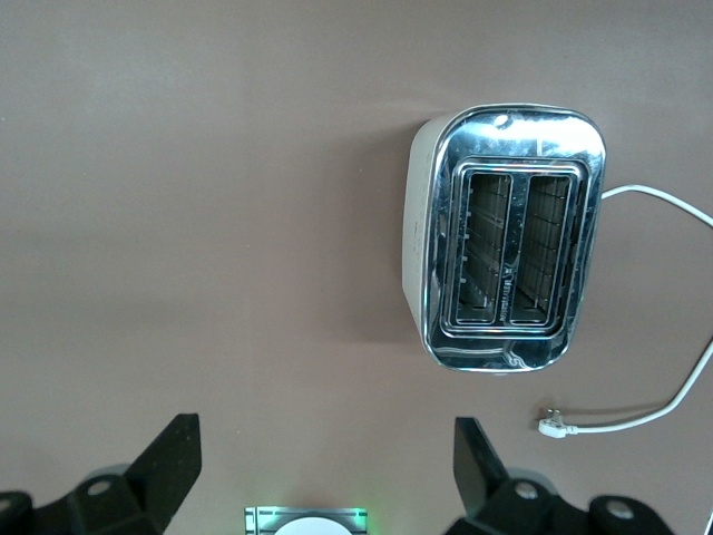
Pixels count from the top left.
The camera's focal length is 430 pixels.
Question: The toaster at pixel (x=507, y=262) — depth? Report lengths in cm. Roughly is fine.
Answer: 39

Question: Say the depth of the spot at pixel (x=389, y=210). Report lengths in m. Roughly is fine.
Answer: 0.56

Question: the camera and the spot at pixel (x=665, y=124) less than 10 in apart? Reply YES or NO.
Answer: NO.

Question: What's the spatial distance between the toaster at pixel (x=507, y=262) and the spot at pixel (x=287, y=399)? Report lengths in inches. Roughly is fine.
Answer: 15

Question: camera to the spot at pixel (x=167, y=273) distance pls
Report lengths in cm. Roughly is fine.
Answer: 57

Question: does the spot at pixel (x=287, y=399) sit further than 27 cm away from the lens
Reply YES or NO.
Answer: YES.

